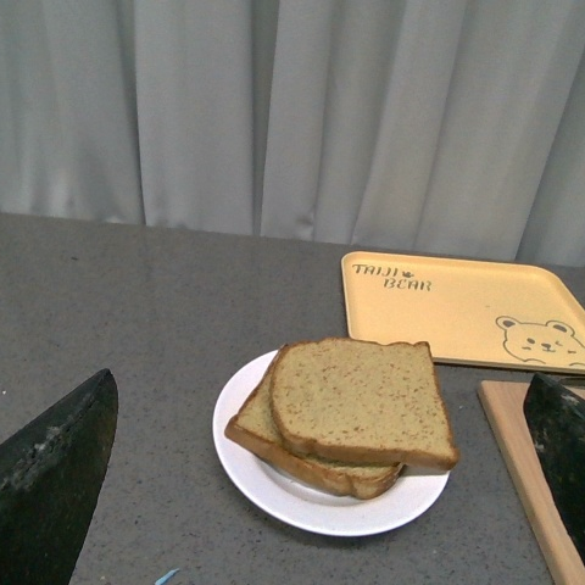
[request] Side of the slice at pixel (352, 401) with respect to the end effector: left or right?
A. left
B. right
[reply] B
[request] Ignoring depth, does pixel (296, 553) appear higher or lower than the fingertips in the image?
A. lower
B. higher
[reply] A
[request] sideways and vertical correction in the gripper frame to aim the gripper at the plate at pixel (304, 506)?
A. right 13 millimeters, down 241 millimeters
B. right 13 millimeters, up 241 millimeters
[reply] A
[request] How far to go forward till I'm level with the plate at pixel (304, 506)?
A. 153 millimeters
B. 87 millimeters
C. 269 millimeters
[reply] A
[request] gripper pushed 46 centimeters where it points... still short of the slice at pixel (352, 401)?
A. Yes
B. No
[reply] B
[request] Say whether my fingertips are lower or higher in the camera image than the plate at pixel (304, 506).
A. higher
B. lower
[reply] A
